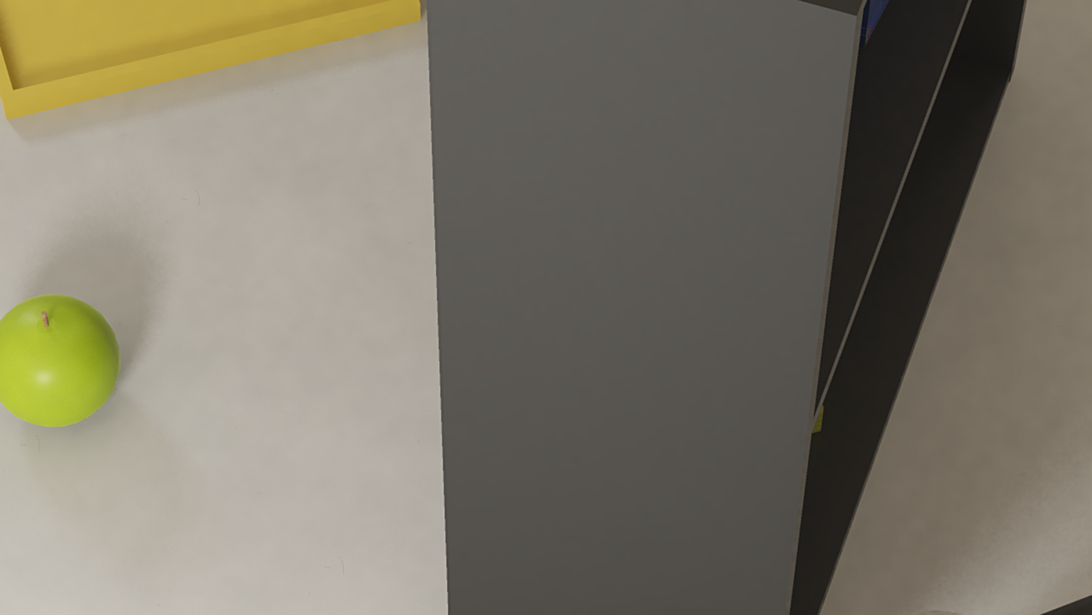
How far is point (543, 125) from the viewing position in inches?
49.81

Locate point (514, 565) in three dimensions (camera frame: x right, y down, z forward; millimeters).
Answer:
(-14, 114, 1524)

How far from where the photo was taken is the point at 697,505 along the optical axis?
4.701ft

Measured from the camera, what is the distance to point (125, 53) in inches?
72.11

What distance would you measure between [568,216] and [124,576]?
0.43m

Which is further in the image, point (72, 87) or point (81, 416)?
point (72, 87)

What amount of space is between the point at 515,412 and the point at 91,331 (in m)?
0.32

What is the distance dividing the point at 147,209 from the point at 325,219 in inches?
3.62

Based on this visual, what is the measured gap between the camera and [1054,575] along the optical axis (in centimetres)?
165.1

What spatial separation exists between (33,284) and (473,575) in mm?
332

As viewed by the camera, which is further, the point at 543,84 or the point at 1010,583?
the point at 1010,583

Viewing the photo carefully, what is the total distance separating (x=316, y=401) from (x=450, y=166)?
42.1 cm

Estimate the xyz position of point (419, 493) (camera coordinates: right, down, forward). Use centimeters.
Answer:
(-6.1, 9.0, 167.6)

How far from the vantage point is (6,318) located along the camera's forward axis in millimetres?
1672

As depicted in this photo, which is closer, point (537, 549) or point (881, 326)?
point (537, 549)

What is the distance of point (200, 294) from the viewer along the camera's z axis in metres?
1.74

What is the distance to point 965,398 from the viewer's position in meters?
1.71

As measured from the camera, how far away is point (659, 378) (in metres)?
1.37

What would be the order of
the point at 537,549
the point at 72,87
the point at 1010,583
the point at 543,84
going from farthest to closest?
the point at 72,87 > the point at 1010,583 > the point at 537,549 > the point at 543,84

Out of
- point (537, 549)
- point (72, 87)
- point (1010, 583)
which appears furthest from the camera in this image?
point (72, 87)

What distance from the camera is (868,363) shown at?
67.31 inches

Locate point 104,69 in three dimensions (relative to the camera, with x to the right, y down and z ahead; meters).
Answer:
(-0.231, -0.124, 1.811)

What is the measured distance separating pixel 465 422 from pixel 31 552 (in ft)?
1.01
